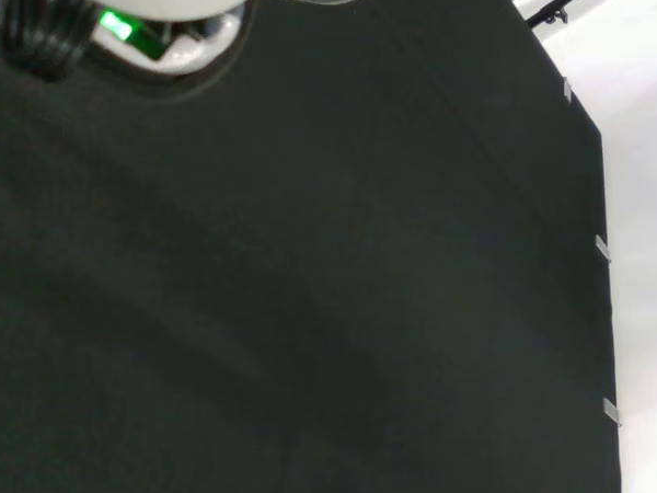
Question: How far away does the surface at (72, 398) sit from the point where this was shot?
Answer: The photo places the surface at (72, 398) at a depth of 32.8 centimeters.

Question: How far apart are the surface at (298, 379) and the surface at (317, 80) in real space, point to point?
Answer: A string stretched from the surface at (298, 379) to the surface at (317, 80) would measure 25.6 centimeters.

Question: Depth-wise, which is further back, the surface at (267, 12) or the surface at (298, 379)?
Answer: When the surface at (267, 12) and the surface at (298, 379) are compared by camera distance, the farther is the surface at (267, 12).

Question: Please report the distance between the lens and the surface at (594, 7).
Answer: The camera is separated from the surface at (594, 7) by 130.6 centimeters.

Question: In terms of distance from the camera, does the surface at (53, 214) exceed the surface at (317, 80)? (Y/N)
Answer: N

Question: Measure the straight-line distance from the surface at (53, 214) to the surface at (594, 7).
Answer: As the crow flies, the surface at (53, 214) to the surface at (594, 7) is 124.2 centimeters.

Question: What's the 3D distance the surface at (267, 12) to the surface at (72, 398)?
Answer: The surface at (267, 12) and the surface at (72, 398) are 34.4 centimeters apart.

